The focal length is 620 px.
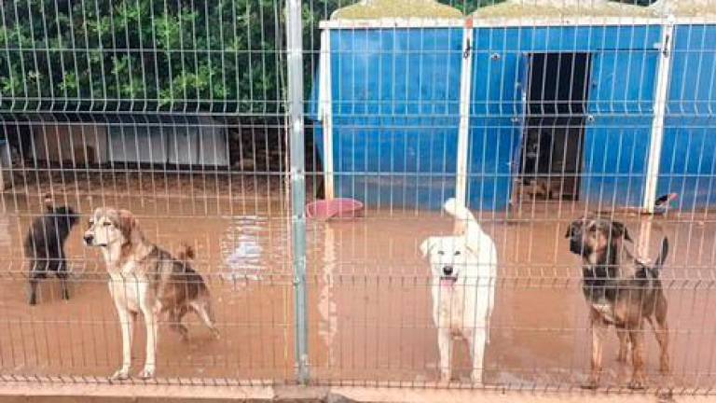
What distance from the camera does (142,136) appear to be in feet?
21.4

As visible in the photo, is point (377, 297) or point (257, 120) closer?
point (377, 297)

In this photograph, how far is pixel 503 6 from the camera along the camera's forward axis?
29.6ft

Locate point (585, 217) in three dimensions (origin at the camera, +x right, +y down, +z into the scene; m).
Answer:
(1.53, 0.11, 4.18)

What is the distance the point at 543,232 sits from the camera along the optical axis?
8.20 meters

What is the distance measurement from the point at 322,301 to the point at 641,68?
6.00 meters

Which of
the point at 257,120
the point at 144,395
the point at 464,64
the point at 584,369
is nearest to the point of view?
the point at 144,395

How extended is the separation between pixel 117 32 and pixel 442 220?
4.77m

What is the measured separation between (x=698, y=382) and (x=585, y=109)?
184 inches

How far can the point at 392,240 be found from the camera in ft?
25.7

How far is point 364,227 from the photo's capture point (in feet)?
27.8

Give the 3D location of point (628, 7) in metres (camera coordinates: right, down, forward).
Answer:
(3.95, -2.82, 9.05)

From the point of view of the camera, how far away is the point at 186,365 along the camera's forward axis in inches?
180

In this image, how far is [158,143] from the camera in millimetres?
6832

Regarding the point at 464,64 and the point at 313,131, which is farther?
the point at 464,64

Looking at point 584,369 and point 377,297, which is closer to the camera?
point 584,369

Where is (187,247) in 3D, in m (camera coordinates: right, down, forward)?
(-1.33, 0.36, 4.86)

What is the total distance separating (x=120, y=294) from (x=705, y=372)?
4.16 m

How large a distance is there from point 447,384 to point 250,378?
1.35m

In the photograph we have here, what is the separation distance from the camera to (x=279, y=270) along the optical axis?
689cm

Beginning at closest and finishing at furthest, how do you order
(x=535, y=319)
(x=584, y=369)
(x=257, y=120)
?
1. (x=584, y=369)
2. (x=535, y=319)
3. (x=257, y=120)

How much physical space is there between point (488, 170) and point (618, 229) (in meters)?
4.61

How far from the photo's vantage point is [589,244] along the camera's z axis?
161 inches
